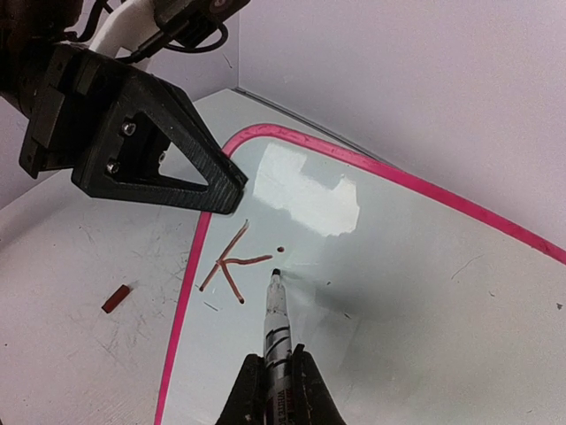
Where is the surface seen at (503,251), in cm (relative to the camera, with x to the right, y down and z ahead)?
(10.1, 1.7, 10.9)

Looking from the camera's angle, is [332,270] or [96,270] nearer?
[332,270]

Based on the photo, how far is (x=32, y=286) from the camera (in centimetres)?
32.3

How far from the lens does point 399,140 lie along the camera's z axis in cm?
54.5

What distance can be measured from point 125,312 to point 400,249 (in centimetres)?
32.3

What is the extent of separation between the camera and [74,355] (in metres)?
0.274

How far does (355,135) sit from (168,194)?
543 mm

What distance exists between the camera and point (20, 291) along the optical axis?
0.314m

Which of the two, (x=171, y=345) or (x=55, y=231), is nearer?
(x=171, y=345)

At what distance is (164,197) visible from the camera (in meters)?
0.142

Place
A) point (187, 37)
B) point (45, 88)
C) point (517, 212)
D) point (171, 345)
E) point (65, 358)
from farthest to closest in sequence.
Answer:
point (517, 212), point (65, 358), point (171, 345), point (187, 37), point (45, 88)

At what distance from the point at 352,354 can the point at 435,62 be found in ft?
1.559

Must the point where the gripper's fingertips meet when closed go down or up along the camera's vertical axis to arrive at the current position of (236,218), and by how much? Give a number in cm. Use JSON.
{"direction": "up", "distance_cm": 4.9}

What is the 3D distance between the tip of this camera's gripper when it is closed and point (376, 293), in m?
0.058

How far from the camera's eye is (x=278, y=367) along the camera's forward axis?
8.1 centimetres

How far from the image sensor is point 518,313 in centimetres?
10.8

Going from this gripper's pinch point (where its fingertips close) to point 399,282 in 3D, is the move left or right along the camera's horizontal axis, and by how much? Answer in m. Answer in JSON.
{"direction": "right", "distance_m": 0.053}

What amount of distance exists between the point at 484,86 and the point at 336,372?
1.538 ft

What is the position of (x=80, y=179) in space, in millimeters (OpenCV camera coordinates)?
(-100, -17, 134)

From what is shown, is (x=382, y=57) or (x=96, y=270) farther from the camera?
(x=382, y=57)

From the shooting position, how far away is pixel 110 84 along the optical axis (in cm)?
11.7

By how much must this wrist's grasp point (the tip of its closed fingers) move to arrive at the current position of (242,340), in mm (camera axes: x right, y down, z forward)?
(-20, 18, 62)

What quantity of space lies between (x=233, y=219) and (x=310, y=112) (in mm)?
575

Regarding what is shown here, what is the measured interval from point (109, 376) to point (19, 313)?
0.170 meters

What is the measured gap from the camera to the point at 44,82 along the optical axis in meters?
0.103

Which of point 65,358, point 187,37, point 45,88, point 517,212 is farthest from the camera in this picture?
point 517,212

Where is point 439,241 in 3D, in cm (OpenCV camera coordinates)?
(7.1, 1.2, 11.8)
